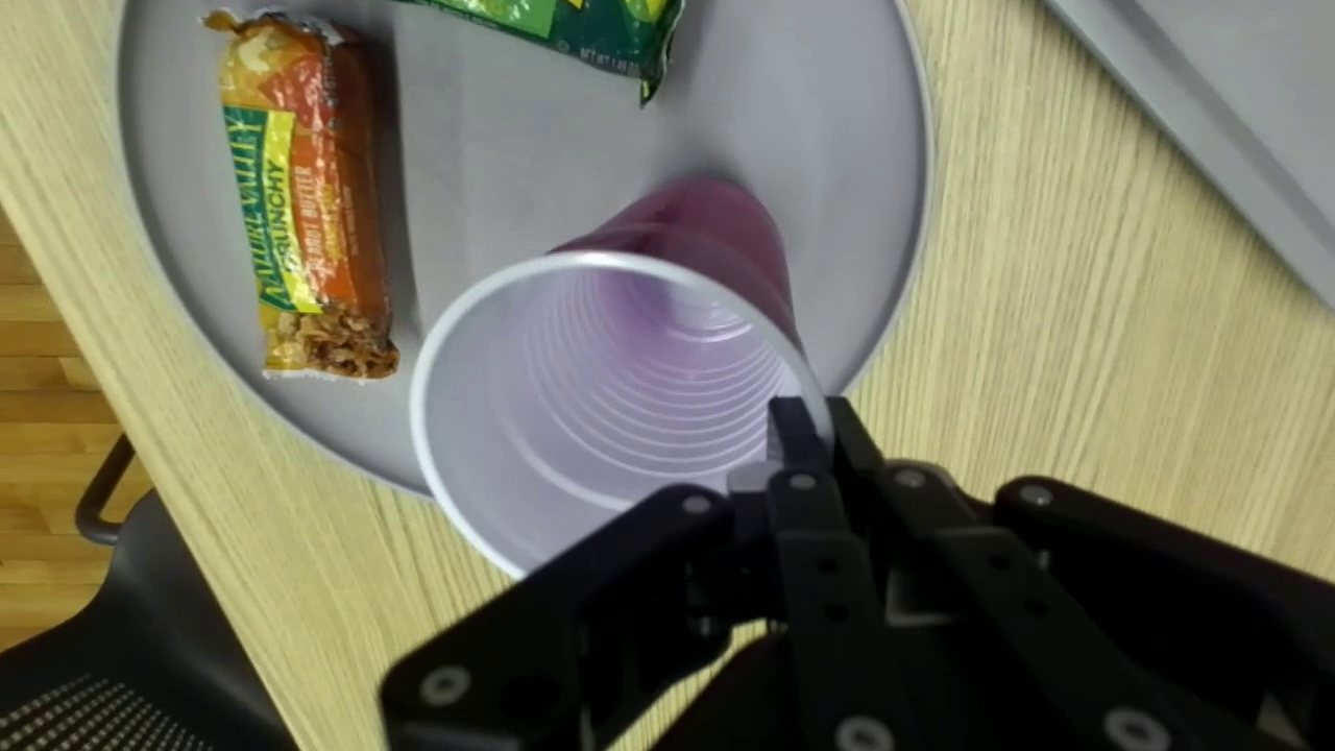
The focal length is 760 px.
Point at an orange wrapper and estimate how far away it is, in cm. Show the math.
Position in the image: (294, 79)
Edge pixels: (241, 205), (373, 182)
Span in the image = sqrt((373 - 241)^2 + (205 - 182)^2) = 134 px
Real span ≈ 4.0 cm
Distance from the camera = focal length * real span / span in the image = 760 * 4.0 / 134 = 22.7 cm
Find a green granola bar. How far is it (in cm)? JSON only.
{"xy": [613, 32], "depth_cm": 21.4}
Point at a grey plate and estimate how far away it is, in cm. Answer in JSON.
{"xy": [526, 149], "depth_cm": 25.7}
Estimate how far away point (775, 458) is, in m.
0.15
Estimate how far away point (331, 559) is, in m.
0.35
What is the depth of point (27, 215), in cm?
27.1
